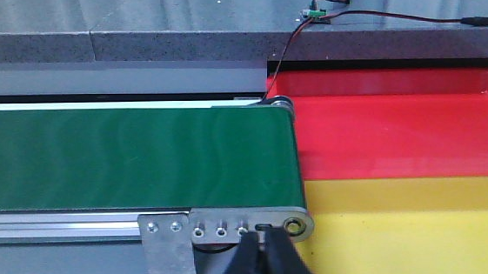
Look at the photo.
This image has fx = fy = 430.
Input: Would rotating the camera to the right push the yellow tray at (430,260) further from the centre of view?
A: no B: yes
Output: A
Input: If the frame stays fixed, which way must the picture move to put the red tray at (381,123) in the centre, right or left?
A: left B: right
Output: A
Input: Is the left half of the image free of the part of the red tray at (381,123)?
A: yes B: no
Output: A
